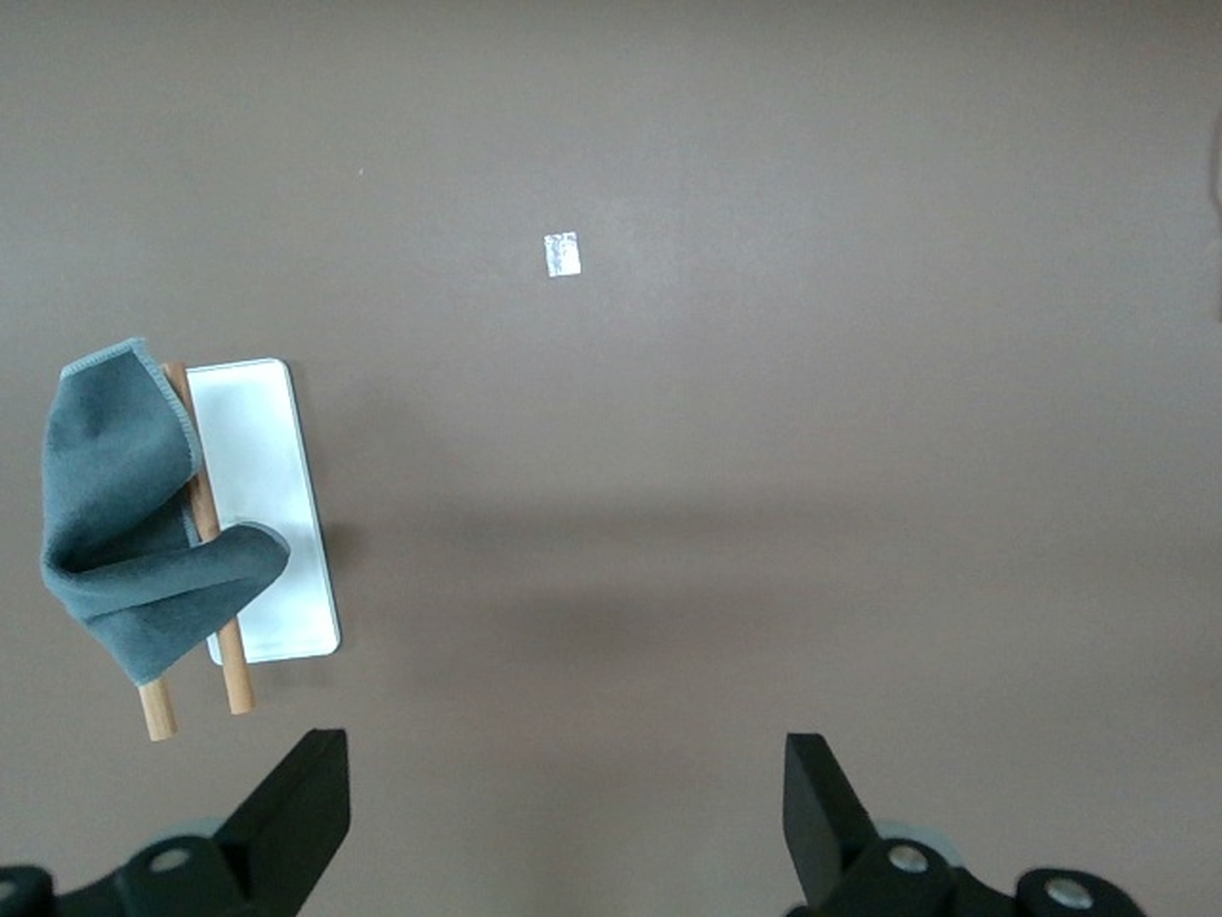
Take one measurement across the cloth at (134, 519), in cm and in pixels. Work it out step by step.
Physical span ≈ 16.6 cm
Endpoints: (54, 406), (212, 630)
Span in the image = √((212 − 54)² + (630 − 406)²) = 274 px
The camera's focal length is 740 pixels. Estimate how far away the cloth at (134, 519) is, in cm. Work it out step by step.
Distance from the camera = focal length × physical span ÷ span in the image = 740 × 16.6 ÷ 274 = 44.8 cm
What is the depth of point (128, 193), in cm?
55.0
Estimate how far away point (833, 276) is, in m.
0.548
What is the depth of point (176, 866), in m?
0.102
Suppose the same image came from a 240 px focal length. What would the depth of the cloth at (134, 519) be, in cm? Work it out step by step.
Distance from the camera = focal length × physical span ÷ span in the image = 240 × 16.6 ÷ 274 = 14.5 cm
